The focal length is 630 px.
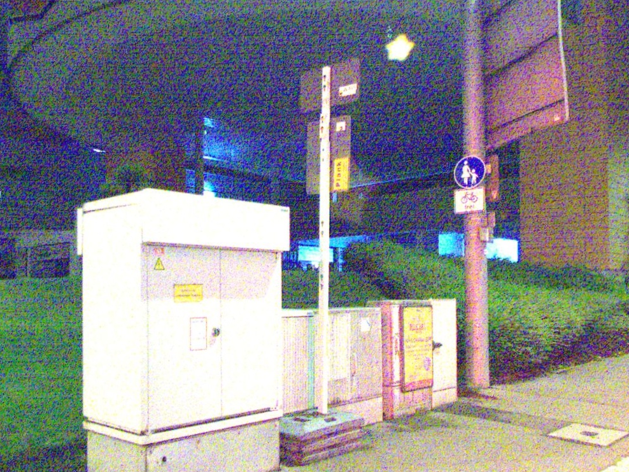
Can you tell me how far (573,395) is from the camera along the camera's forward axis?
27.1ft

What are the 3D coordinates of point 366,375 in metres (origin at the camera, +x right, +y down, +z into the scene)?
(0.49, 1.30, 6.21)

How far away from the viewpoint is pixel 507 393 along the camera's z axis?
322 inches

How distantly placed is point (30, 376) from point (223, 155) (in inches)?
1716

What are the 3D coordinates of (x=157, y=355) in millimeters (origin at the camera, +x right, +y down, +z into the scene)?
(-971, 713, 3790)

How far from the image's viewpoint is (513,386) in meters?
8.70

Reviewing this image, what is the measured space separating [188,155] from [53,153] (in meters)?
12.1

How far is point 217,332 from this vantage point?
4.19m

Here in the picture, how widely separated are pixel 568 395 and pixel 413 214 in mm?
39544

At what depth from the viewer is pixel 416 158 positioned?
173 ft

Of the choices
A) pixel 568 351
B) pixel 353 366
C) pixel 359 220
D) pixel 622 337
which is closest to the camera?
pixel 353 366

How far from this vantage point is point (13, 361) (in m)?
6.34

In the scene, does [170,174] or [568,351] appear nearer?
[568,351]

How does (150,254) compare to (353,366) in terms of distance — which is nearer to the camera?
(150,254)

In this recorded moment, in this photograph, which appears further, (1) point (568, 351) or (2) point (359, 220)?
(2) point (359, 220)

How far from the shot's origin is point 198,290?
409 cm

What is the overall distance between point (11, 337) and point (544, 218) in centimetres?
2401

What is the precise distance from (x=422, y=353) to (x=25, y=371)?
4232 millimetres

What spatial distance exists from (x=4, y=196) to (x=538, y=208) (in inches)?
1925

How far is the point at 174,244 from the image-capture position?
3.95 m

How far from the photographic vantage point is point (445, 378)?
7.51m

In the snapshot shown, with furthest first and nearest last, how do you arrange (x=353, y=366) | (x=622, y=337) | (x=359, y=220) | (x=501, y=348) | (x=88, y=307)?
(x=359, y=220) > (x=622, y=337) > (x=501, y=348) > (x=353, y=366) > (x=88, y=307)

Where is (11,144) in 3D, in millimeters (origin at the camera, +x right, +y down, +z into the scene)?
(-23998, -7124, 47708)
